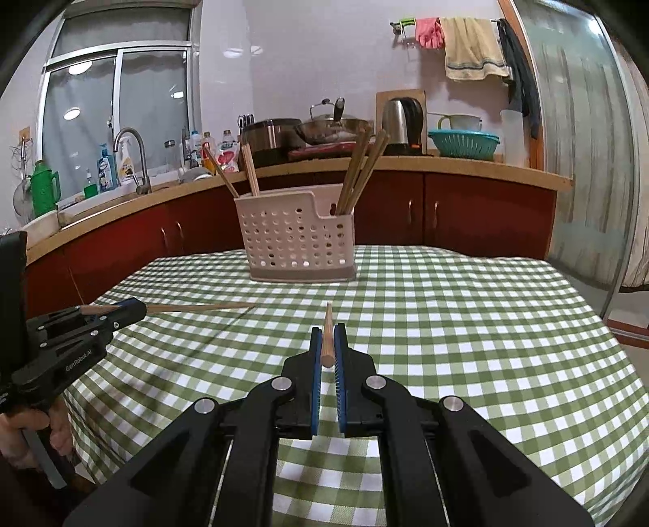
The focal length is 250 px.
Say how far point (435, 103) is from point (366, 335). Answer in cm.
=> about 114.3 centimeters
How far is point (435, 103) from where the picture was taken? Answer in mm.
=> about 873 millimeters
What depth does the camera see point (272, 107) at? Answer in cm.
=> about 137.4 centimeters
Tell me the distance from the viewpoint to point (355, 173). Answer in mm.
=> about 287 millimeters
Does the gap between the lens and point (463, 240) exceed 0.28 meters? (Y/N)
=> Y
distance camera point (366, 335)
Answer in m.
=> about 0.271 meters
